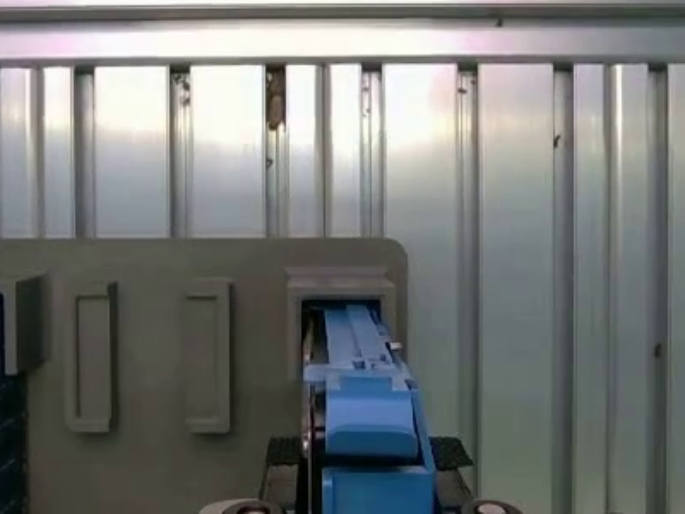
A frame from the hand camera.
Question: Given 210mm, is the spot at column 257, row 19 nearer the camera than that?
Answer: no

Question: How far is the spot at column 548, row 53 from me, looking through this camera?
Answer: 275mm

Question: distance from camera to the spot at column 629, row 442?
Answer: 290mm

Question: Does the gap between the lens and the spot at column 327, row 76 exceed 100mm?
Answer: yes

Question: What depth does the camera see the spot at column 613, row 91 at?
Answer: 278mm

Question: The spot at column 653, row 29 — depth?
Answer: 275mm

